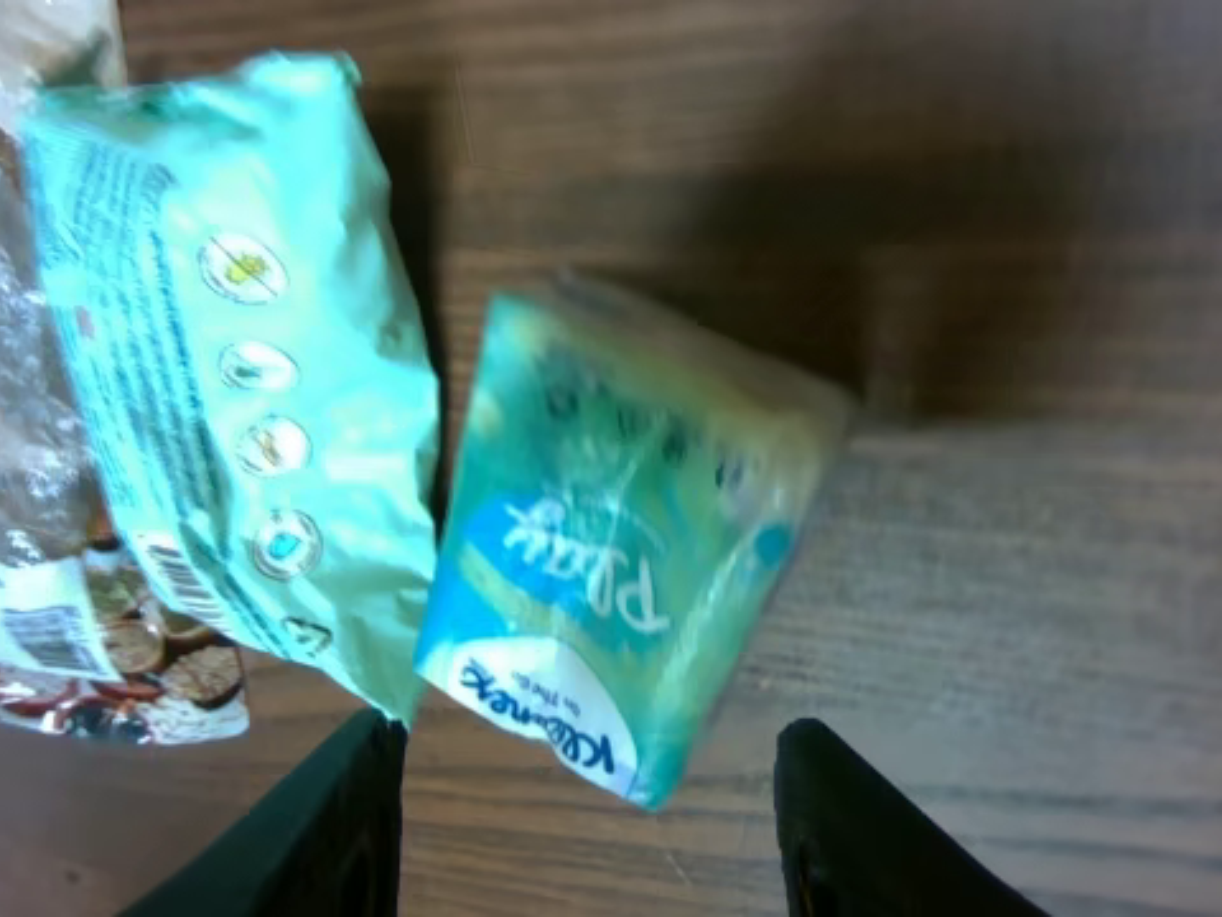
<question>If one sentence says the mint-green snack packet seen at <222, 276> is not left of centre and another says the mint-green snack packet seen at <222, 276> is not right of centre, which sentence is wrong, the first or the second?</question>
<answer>The first</answer>
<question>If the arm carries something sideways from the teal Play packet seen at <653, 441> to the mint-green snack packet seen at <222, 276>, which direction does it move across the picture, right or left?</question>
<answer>Left</answer>
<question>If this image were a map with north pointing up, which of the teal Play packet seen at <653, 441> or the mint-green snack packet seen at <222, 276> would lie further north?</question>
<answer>The mint-green snack packet</answer>
